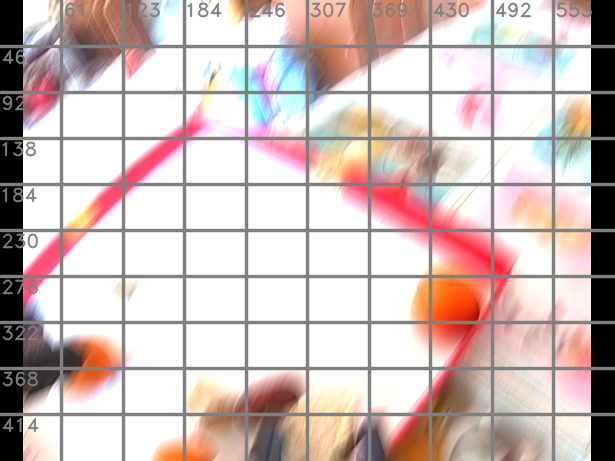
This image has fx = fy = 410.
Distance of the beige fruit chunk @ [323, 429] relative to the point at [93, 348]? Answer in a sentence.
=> Going straight from the point at [93, 348] to the beige fruit chunk @ [323, 429] covers 146 millimeters.
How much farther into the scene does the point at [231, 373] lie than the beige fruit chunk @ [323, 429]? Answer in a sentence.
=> The point at [231, 373] is more remote from the camera than the beige fruit chunk @ [323, 429] by 86 millimeters.
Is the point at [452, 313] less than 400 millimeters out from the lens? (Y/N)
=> Y.
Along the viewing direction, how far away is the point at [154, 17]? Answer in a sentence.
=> From the viewpoint of this photo, the point at [154, 17] is 3286 millimeters away.
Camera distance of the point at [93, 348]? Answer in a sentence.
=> From where the picture was taken, the point at [93, 348] is about 191 millimeters away.
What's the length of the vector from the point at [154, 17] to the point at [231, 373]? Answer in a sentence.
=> The 3D distance between the point at [154, 17] and the point at [231, 373] comes to 4013 millimeters.
